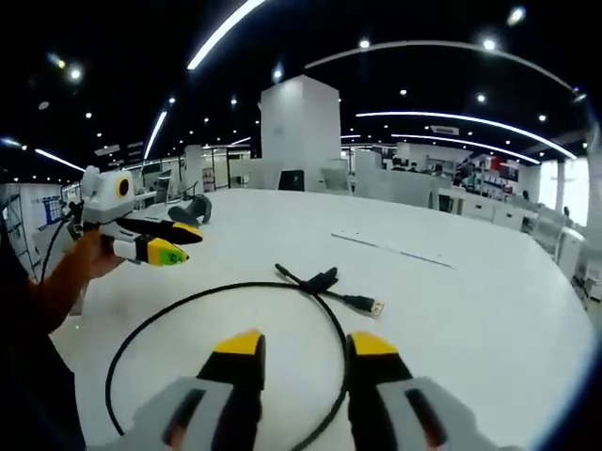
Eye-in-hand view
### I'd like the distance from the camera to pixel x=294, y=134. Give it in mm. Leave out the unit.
2682

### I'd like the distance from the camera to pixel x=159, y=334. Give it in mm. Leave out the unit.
172

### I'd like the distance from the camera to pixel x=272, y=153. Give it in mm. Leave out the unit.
3055

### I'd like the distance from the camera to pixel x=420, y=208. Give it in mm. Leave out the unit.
813

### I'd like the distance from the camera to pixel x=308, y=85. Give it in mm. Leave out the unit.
2357

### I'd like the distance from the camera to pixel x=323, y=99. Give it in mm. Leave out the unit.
2651

